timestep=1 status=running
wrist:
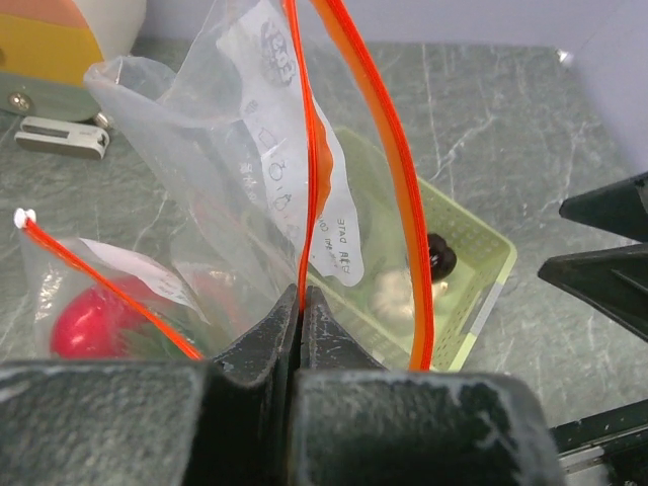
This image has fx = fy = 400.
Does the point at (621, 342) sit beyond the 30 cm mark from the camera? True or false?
True

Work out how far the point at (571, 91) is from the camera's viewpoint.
About 81.7 cm

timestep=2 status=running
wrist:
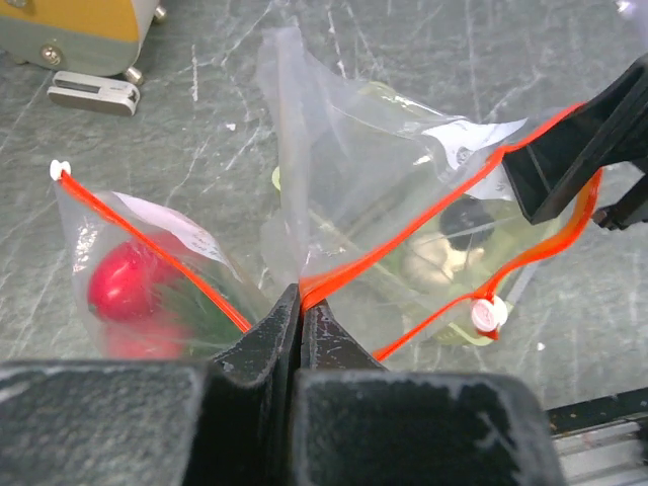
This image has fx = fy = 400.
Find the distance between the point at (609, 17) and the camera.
About 76.2 cm

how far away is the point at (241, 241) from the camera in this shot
About 49.2 cm

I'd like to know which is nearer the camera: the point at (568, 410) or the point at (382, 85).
The point at (568, 410)

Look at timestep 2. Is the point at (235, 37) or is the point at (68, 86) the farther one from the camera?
The point at (235, 37)

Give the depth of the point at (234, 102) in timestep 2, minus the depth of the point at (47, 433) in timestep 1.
53.5 cm

